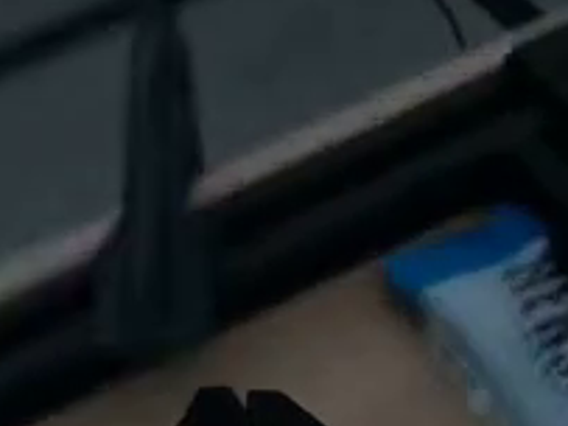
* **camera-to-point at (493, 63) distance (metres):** 0.211
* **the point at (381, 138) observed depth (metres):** 0.195
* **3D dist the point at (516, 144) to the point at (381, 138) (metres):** 0.027
